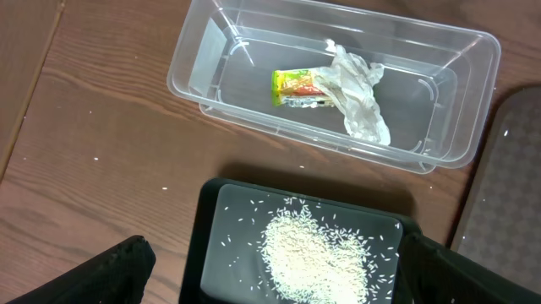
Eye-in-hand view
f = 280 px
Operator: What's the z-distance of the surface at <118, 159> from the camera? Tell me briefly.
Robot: Depth: 17.0 inches.
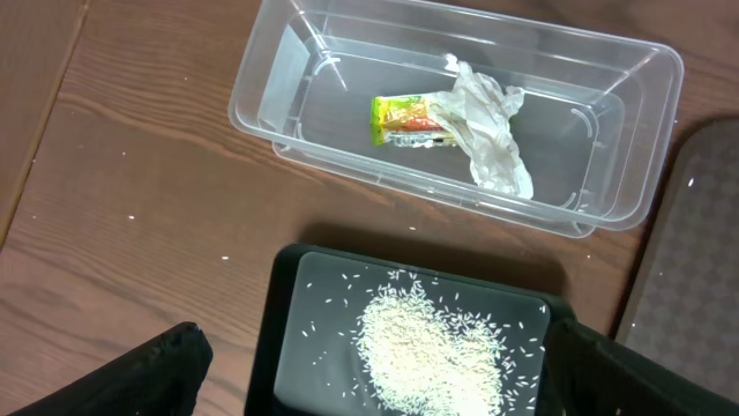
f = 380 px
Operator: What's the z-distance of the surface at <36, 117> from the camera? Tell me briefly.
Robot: Depth: 19.1 inches.
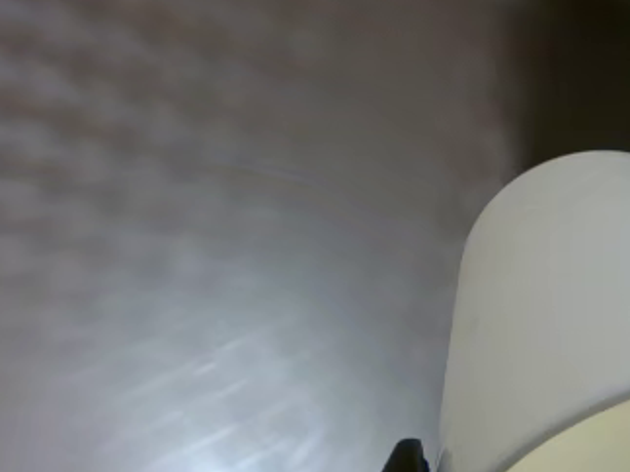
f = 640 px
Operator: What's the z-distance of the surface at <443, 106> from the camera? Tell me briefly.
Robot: Depth: 7.1 inches.
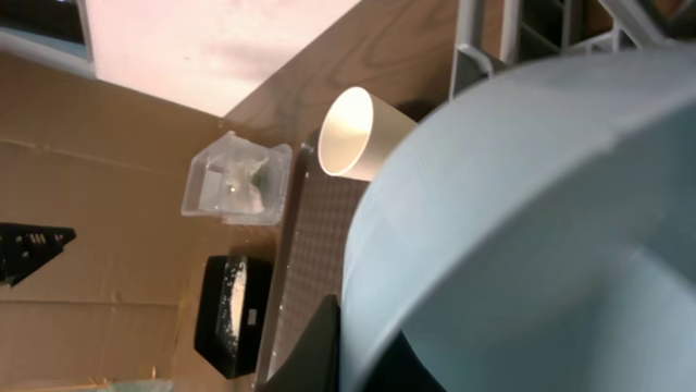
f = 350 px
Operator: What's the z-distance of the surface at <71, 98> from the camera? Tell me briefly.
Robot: Depth: 36.9 inches.
